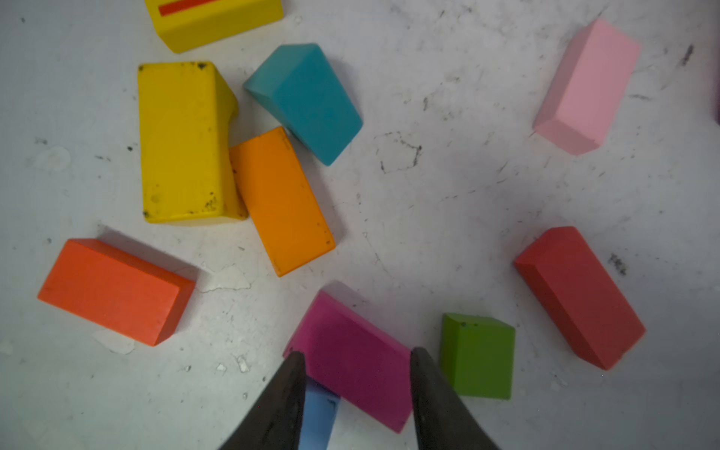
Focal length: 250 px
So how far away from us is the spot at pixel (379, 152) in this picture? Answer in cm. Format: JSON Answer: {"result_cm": 13.3}
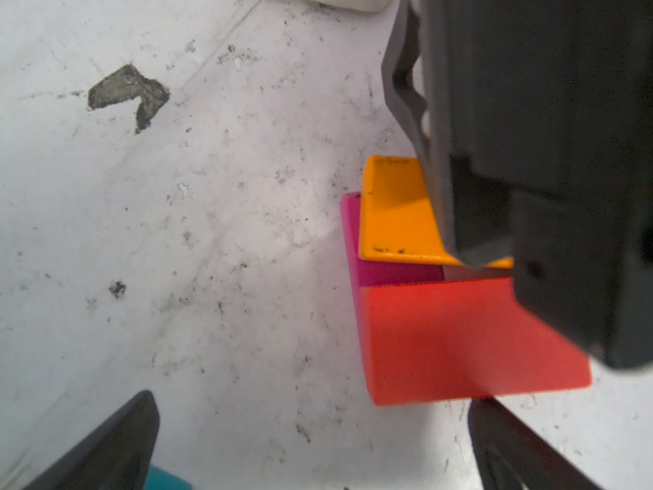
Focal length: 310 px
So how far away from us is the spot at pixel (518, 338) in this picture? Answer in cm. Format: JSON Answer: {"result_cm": 8.8}
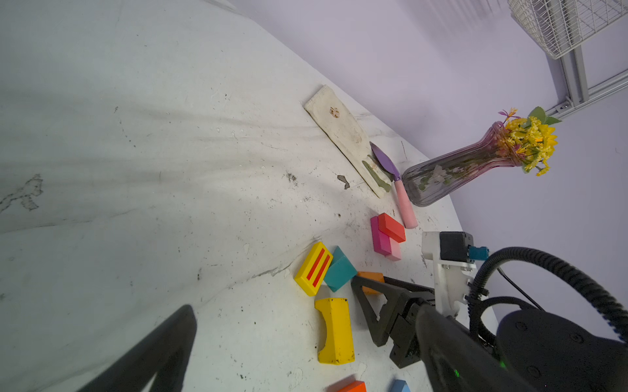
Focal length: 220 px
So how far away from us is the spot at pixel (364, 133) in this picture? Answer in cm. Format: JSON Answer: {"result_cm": 52.5}
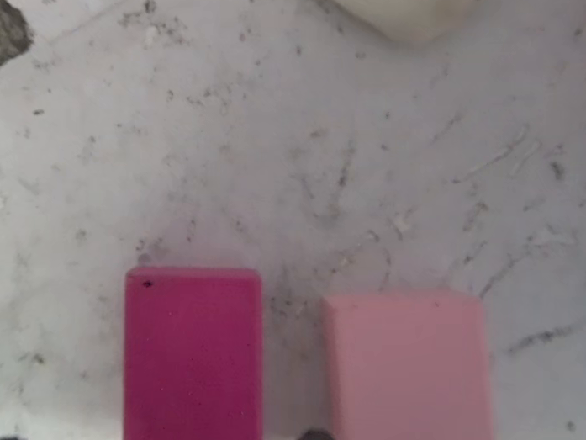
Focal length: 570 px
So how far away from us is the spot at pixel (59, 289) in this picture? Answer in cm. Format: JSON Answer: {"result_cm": 13.1}
